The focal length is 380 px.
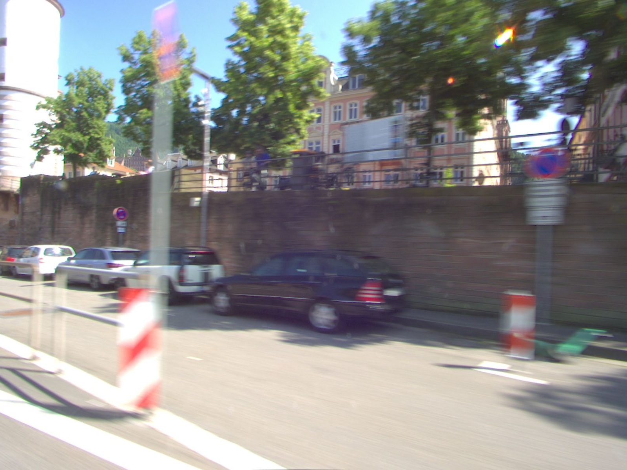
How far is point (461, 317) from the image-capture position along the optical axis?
798 centimetres

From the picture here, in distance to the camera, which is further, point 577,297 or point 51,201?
point 51,201

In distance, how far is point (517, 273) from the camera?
7.75 m

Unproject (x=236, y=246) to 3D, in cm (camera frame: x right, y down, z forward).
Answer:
(-255, 36, 1266)

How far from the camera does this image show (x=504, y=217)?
26.1 feet

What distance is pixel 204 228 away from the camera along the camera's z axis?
1337 centimetres

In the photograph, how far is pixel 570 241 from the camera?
287 inches

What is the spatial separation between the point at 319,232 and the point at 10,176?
120ft

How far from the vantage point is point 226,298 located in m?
8.30

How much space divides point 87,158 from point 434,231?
2457cm

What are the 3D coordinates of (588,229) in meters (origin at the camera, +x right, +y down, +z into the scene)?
(4.96, -0.09, 7.15)

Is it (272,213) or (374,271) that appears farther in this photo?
(272,213)

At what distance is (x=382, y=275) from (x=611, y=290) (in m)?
3.89

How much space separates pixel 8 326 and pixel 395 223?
8.24 m

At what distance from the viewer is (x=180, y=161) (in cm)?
6672

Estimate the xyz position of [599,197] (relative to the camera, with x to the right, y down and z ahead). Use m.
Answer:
(5.09, -0.63, 7.07)

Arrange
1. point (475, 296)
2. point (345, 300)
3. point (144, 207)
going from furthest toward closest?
point (144, 207) > point (475, 296) > point (345, 300)

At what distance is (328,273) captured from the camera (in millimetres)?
6916

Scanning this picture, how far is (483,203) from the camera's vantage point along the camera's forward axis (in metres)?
8.19

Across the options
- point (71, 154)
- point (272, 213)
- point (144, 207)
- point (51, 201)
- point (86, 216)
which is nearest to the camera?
point (272, 213)

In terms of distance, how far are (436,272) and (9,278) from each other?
17145 millimetres

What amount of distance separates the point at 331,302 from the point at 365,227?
3545mm

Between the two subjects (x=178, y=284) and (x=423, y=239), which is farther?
(x=178, y=284)
